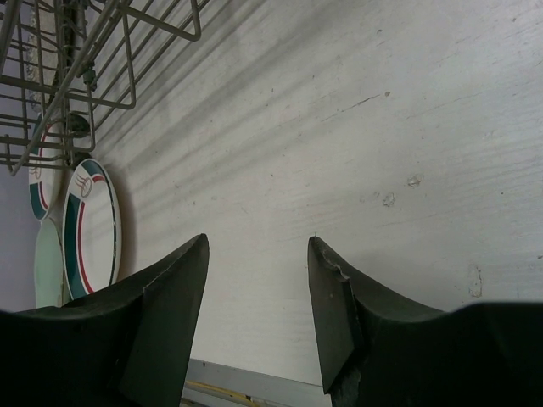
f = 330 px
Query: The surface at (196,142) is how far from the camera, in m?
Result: It's roughly 0.291 m from the lens.
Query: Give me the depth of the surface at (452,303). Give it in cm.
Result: I'd say 14.7 cm.
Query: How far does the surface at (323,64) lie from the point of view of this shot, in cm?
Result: I'd estimate 19.8 cm.
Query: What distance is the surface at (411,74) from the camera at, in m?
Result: It's about 0.161 m away.
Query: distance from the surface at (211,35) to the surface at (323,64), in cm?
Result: approx 13.0 cm
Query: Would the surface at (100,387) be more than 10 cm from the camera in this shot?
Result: No
